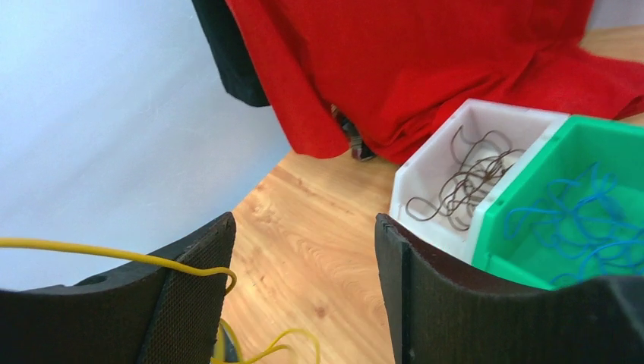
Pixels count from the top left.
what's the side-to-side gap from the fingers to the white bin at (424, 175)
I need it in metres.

right 0.137 m

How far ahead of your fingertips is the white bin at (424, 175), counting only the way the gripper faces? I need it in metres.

around 0.186 m

